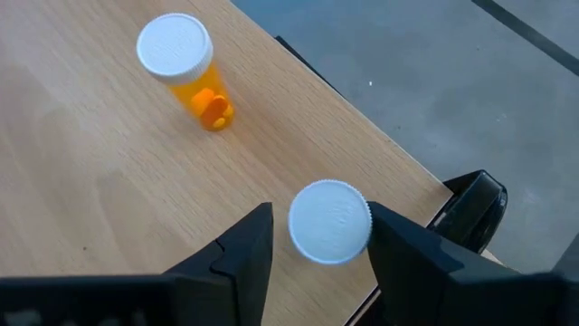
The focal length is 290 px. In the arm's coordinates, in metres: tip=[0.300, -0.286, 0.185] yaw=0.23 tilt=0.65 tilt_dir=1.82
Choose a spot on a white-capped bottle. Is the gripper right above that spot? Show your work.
White-capped bottle: at (329, 222)
Spot straight below the gripper: (323, 213)
Gap right in the image ≈ 0.001 m
Gap up in the image ≈ -0.005 m
Image right, in the arm's axes = (cos(yaw), sin(yaw)) = (cos(0.23), sin(0.23)) = (0.974, 0.228)
Image up, in the arm's axes = (-sin(yaw), cos(yaw)) = (-0.228, 0.974)
Move = gap right * image right + gap up * image up = 0.001 * (0.974, 0.228) + (-0.005) * (-0.228, 0.974) = (0.002, -0.005) m
Goal = tip + move = (0.300, -0.286) + (0.002, -0.005) = (0.302, -0.291) m
Distance to move = sqrt(0.002^2 + (-0.005)^2) = 0.005 m
Lined up (within 0.02 m)? 0.005 < 0.02, so yes
